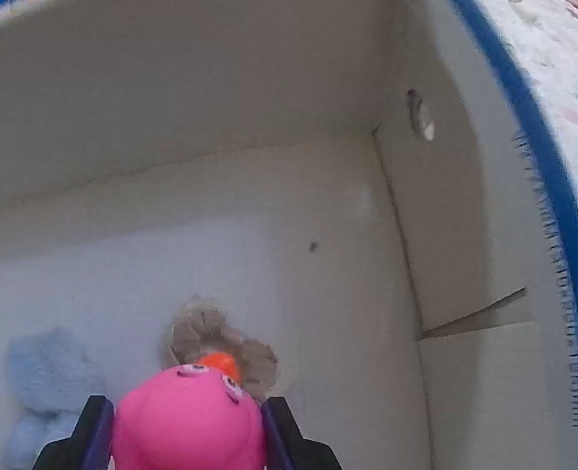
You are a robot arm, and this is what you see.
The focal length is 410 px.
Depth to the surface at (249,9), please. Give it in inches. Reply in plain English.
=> It's about 5.1 inches away.
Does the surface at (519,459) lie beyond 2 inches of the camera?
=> yes
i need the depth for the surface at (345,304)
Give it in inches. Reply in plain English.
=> Approximately 7.4 inches.
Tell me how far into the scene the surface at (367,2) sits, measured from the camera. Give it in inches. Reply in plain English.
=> The depth is 5.2 inches.
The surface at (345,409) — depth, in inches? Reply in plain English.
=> That's 6.8 inches.
